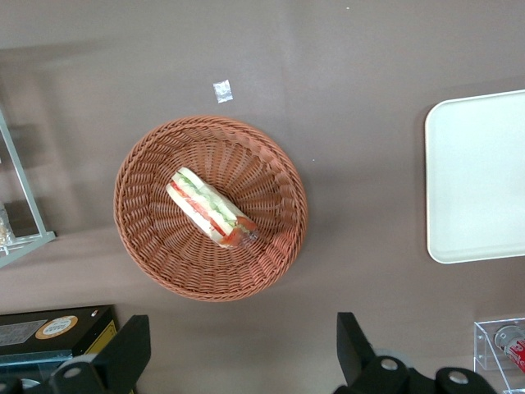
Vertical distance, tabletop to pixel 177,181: 5 centimetres
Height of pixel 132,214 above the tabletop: 4 centimetres
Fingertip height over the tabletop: 37 centimetres
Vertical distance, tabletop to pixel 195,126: 6 centimetres
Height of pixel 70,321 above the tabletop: 5 centimetres
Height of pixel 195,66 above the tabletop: 0 centimetres
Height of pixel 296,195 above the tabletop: 6 centimetres
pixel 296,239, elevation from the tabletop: 6 centimetres
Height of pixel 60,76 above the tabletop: 0 centimetres
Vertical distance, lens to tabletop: 51 centimetres
